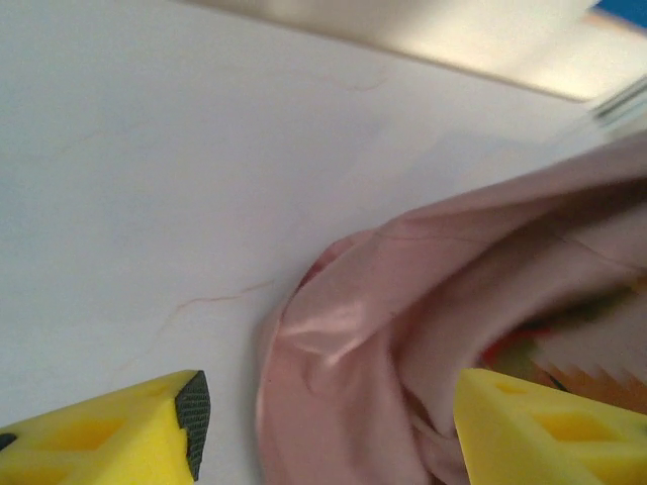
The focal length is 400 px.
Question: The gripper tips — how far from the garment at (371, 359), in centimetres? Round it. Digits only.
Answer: 20

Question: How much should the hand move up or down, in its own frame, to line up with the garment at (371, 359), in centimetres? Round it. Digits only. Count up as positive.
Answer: -13

